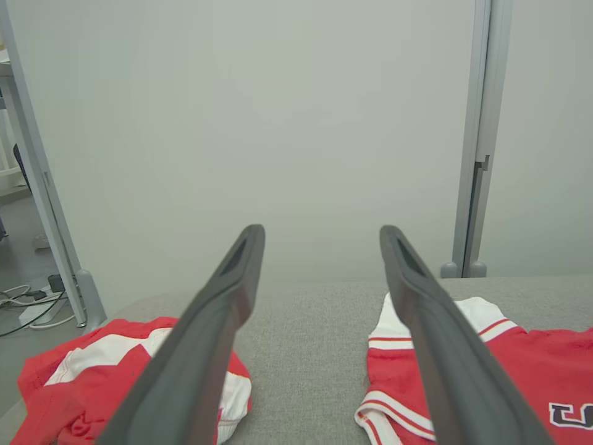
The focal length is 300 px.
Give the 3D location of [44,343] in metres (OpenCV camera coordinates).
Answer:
(-0.769, 0.372, 0.988)

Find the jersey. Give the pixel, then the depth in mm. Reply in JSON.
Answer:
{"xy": [585, 371], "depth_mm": 236}

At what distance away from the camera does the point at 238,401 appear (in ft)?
0.818

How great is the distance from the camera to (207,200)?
0.734 metres

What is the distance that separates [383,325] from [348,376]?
0.082 metres

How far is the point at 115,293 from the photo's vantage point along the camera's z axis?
0.878m

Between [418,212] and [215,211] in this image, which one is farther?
[215,211]

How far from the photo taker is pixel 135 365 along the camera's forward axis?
280 millimetres

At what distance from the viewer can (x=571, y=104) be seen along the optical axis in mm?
537

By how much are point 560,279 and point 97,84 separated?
93.5cm

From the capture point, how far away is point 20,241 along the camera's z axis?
69.64 inches

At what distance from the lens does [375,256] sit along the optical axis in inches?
28.35

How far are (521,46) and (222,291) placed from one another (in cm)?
72.9

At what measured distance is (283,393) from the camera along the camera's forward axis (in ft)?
0.917

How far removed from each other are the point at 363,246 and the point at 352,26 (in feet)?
1.539

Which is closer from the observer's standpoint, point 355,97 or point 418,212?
point 355,97

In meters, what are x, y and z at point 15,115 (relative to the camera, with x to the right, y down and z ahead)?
(-0.673, -0.258, 0.763)

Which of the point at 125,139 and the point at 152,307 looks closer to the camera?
the point at 152,307
